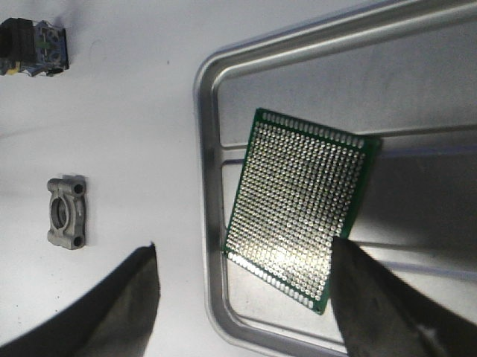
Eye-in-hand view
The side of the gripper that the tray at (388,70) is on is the right.
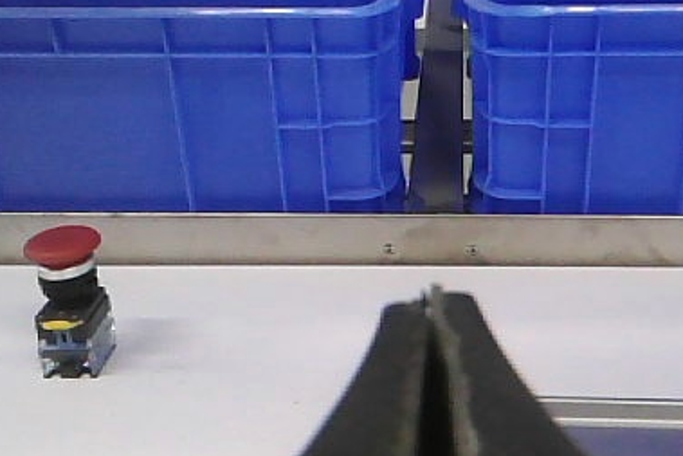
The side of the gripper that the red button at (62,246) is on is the left.
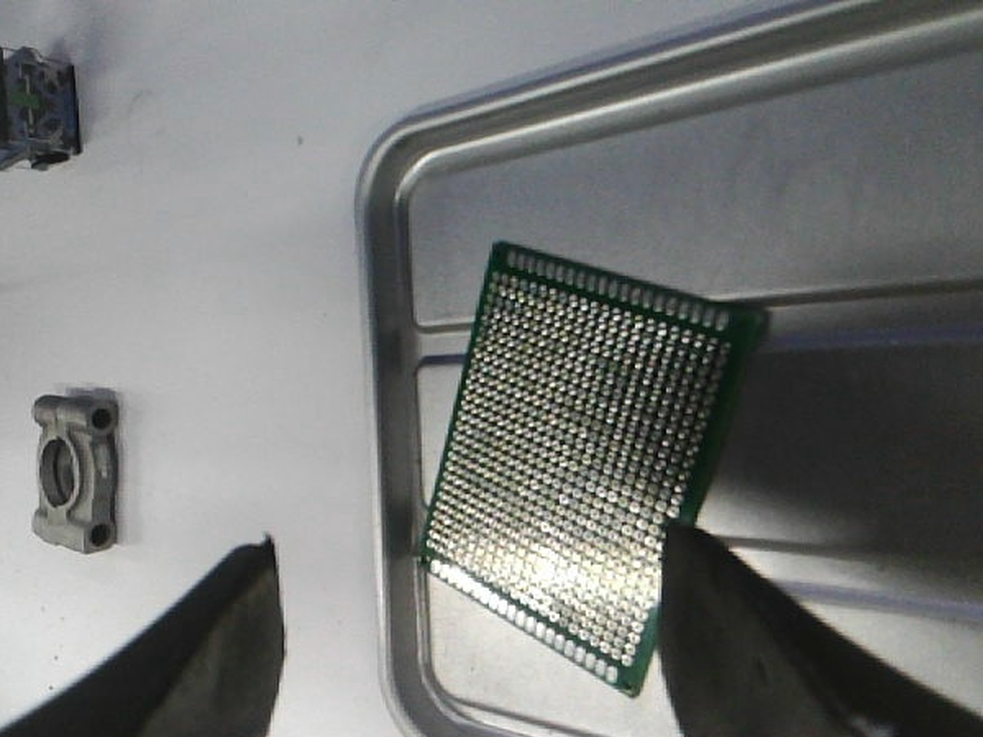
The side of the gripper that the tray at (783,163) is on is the right.
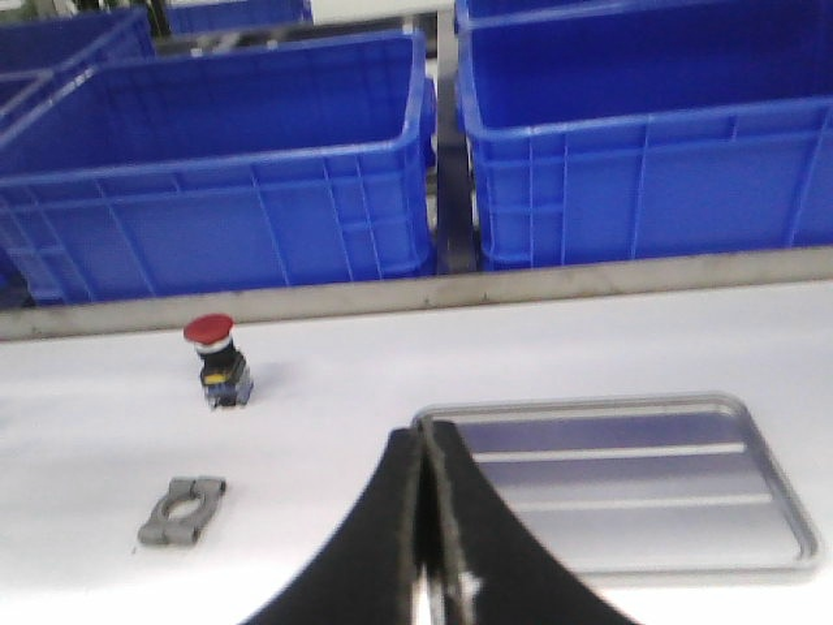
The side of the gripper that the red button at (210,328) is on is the left.
